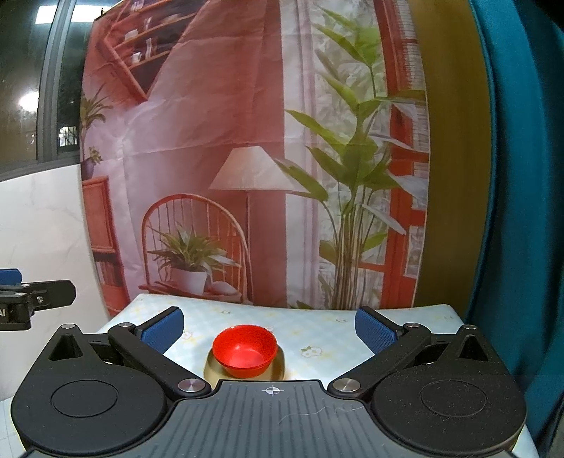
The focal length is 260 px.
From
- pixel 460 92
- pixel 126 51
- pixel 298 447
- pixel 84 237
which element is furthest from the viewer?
pixel 84 237

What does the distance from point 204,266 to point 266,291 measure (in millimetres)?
227

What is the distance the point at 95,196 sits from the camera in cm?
90.4

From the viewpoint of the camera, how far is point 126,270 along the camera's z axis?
982 millimetres

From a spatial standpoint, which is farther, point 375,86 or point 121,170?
point 121,170

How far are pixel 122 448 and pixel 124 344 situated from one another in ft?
0.138

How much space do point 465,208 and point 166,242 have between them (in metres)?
1.006

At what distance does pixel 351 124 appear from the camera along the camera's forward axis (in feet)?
2.070

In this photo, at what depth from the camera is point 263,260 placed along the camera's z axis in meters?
0.813

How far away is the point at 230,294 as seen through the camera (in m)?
0.888

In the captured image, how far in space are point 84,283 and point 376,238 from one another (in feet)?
4.080

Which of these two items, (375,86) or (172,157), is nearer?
(375,86)

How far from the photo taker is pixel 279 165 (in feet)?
2.318

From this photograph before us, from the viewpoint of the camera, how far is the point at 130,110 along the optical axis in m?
0.747

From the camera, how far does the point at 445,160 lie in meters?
0.618

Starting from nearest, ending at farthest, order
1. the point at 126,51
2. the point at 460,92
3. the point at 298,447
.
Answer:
the point at 298,447
the point at 460,92
the point at 126,51

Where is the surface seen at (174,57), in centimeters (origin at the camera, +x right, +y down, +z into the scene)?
(-32.2, -62.2, 65.2)

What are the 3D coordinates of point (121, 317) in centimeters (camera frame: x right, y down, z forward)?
(-47.3, 21.7, 70.3)

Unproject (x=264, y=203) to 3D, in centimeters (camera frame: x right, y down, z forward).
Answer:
(-2.3, -12.9, 75.3)

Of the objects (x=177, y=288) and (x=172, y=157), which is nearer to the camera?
(x=172, y=157)

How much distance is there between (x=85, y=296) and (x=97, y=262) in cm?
18.3

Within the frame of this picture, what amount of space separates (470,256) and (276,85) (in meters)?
0.801

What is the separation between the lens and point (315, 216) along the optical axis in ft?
2.394
